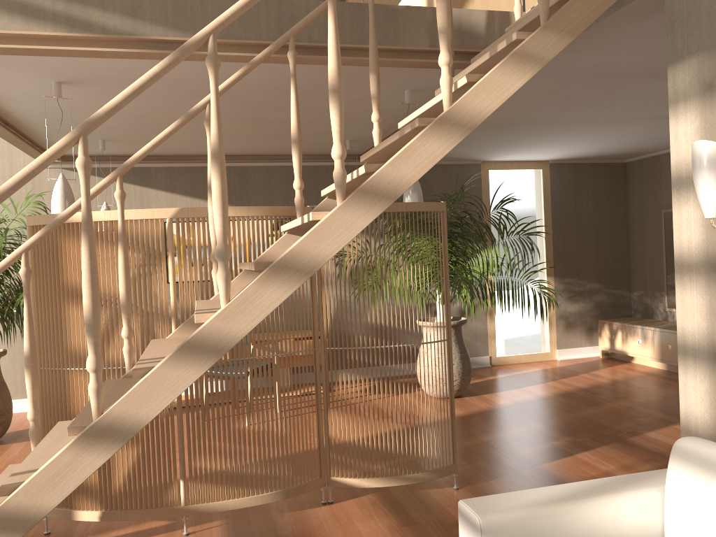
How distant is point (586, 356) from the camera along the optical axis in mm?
7547

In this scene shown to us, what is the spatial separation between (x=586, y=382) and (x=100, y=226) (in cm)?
492

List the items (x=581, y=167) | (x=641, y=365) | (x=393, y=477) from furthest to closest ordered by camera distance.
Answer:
1. (x=581, y=167)
2. (x=641, y=365)
3. (x=393, y=477)

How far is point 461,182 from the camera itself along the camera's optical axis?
7.18 metres

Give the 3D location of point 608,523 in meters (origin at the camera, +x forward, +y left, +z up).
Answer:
(1.90, -0.77, -0.78)

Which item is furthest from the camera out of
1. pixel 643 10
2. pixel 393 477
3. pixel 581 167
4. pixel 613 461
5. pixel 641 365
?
pixel 581 167

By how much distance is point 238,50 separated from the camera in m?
3.18

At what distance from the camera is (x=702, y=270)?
2.38m

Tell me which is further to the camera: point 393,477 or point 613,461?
point 613,461

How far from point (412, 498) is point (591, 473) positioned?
1.11 m

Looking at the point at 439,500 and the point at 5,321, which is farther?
the point at 5,321

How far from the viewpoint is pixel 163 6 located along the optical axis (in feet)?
9.98

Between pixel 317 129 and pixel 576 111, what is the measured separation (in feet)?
6.97

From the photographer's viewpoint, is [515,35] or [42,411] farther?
[42,411]

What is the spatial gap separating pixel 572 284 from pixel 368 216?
5.94 meters

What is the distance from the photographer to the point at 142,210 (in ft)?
10.0

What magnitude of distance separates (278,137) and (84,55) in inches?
106

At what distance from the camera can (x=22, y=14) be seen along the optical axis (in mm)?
2886

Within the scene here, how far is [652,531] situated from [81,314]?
8.64 feet

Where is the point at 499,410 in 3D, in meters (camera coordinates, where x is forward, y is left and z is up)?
(5.24, -1.20, -1.20)

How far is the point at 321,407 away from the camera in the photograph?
11.2 feet

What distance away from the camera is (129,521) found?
3308 millimetres

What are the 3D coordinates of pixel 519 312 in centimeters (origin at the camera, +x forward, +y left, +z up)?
(739, -193, -52)
